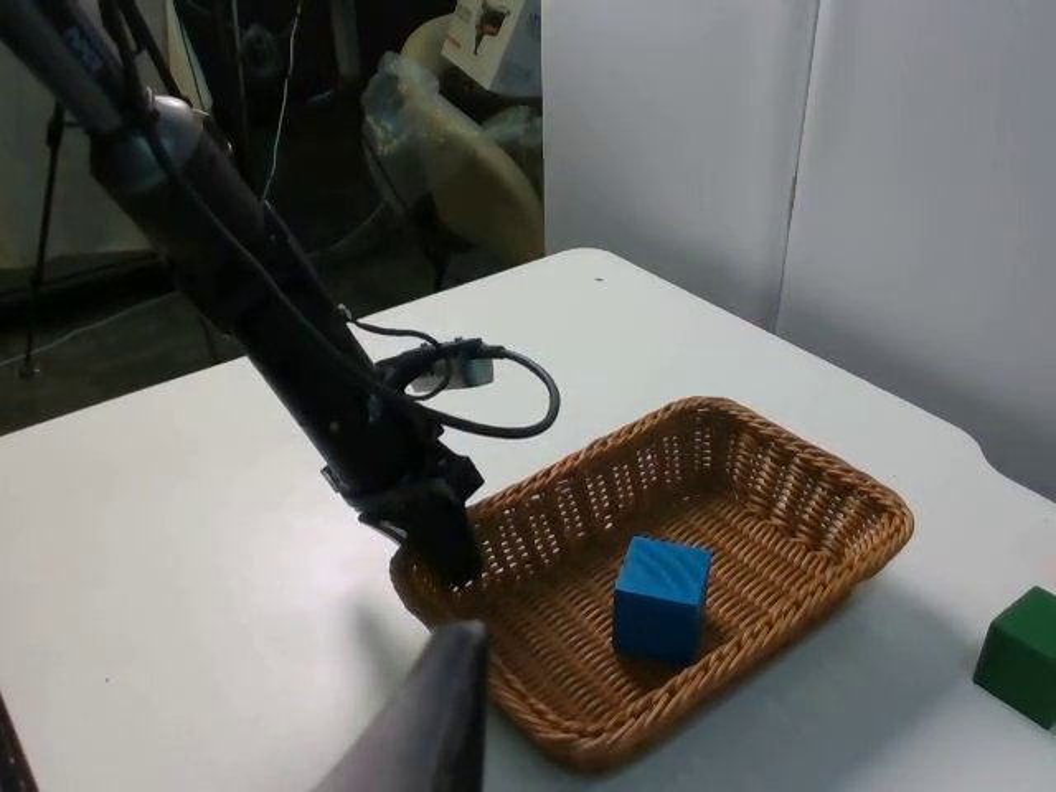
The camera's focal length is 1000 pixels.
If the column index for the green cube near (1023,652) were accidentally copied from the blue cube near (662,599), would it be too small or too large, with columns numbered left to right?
too small
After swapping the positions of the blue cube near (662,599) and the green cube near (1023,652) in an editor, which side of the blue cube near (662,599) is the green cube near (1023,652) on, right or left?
left
